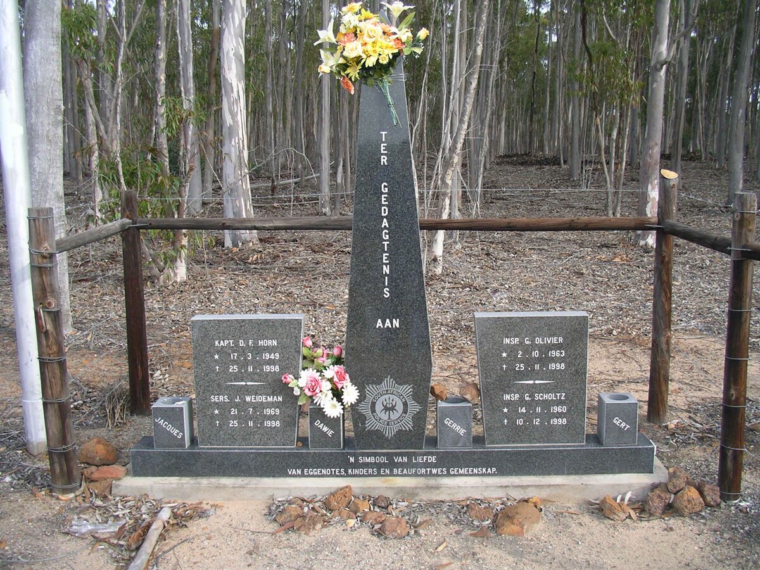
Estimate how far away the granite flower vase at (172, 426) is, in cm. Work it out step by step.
Endpoints: (171, 396), (171, 449)
True span ≈ 25.3 cm
Span in pixels = 449 − 396 = 53 px
Focal length ≈ 810 px
Distance = focal length × true span / span in pixels = 810 × 25.3 / 53 = 386.7 cm
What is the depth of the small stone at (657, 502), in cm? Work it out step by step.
Endpoints: (666, 487), (648, 514)
True span ≈ 13.9 cm
Span in pixels = √((666 − 648)² + (514 − 487)²) = 32 px
Distance = focal length × true span / span in pixels = 810 × 13.9 / 32 = 351.8 cm
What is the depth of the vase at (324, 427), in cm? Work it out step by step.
Endpoints: (313, 404), (313, 450)
True span ≈ 20.8 cm
Span in pixels = 450 − 404 = 46 px
Distance = focal length × true span / span in pixels = 810 × 20.8 / 46 = 366.3 cm
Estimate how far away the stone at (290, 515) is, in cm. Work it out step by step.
Endpoints: (278, 522), (299, 506)
True span ≈ 11.4 cm
Span in pixels = √((299 − 278)² + (522 − 506)²) = 26 px
Distance = focal length × true span / span in pixels = 810 × 11.4 / 26 = 355.2 cm
